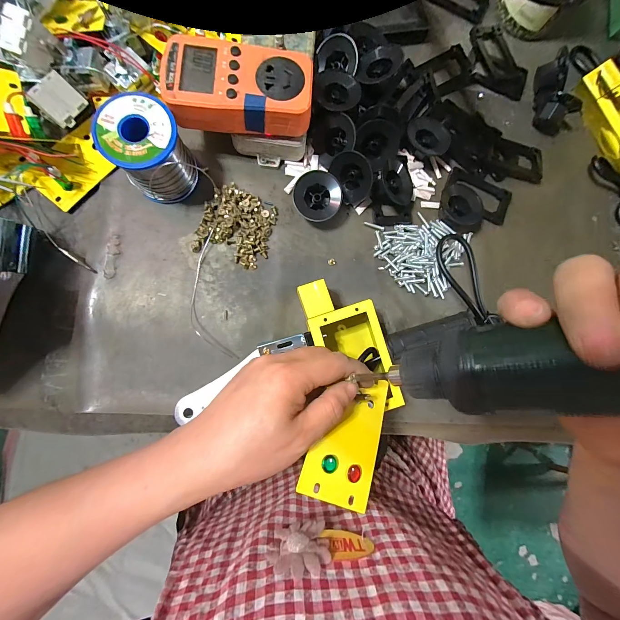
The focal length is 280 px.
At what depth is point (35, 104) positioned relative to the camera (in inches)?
9.92

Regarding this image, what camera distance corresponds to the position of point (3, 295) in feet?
0.821

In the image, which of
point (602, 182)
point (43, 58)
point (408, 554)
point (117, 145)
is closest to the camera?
point (408, 554)

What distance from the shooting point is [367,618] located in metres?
0.138

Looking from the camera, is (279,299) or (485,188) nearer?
(279,299)

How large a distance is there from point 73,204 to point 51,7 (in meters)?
0.191

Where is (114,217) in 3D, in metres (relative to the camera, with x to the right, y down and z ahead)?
(-0.197, -0.094, 0.279)

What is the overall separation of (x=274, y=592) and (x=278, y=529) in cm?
3.8

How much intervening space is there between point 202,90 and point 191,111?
0.065 feet

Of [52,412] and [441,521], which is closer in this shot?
[441,521]

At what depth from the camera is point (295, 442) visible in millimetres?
166

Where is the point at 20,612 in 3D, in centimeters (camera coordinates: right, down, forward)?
(-15.2, 15.9, 14.6)

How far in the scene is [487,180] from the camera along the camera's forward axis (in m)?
0.326

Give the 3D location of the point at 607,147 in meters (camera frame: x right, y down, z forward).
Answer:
(0.360, -0.197, 0.337)

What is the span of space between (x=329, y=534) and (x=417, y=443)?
0.853ft

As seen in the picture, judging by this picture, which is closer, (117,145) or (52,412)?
(117,145)

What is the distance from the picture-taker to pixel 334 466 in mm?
186

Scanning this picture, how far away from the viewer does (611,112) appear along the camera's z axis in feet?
1.019

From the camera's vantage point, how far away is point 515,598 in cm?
17.1

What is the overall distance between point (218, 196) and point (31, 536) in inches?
11.15

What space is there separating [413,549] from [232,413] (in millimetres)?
144

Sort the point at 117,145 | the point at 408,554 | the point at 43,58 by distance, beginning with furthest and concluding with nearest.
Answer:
the point at 43,58 > the point at 117,145 > the point at 408,554

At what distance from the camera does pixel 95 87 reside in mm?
280
